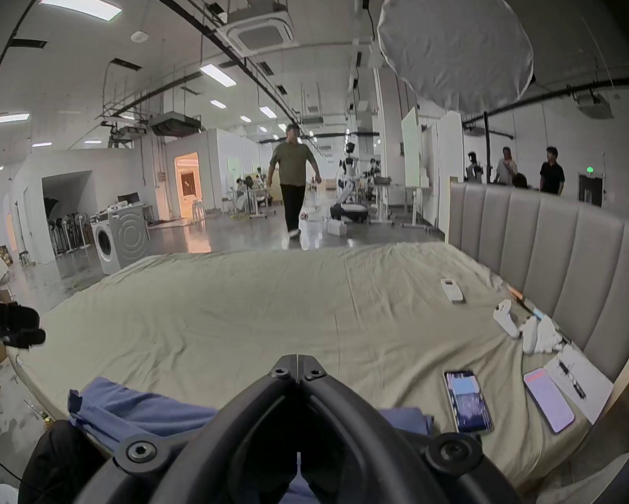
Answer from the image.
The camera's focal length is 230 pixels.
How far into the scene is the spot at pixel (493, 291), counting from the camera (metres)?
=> 0.6 m
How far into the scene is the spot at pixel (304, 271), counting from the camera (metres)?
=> 0.9 m
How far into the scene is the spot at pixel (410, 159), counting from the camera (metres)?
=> 3.8 m
